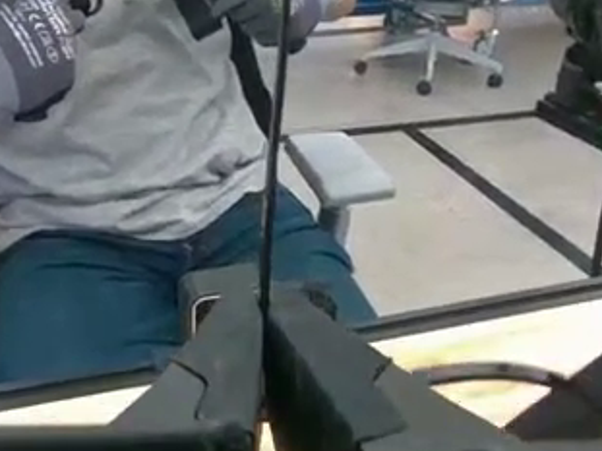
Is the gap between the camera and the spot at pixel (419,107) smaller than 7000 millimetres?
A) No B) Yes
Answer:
B
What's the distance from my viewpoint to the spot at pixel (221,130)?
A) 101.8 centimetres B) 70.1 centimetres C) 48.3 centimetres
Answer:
B
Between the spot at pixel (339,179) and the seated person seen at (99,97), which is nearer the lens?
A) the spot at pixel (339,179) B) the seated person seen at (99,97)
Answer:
B
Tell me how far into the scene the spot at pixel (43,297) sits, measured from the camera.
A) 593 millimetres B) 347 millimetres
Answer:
A
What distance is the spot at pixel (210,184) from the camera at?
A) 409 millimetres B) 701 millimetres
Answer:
B
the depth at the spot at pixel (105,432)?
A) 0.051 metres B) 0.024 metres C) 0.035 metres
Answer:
C
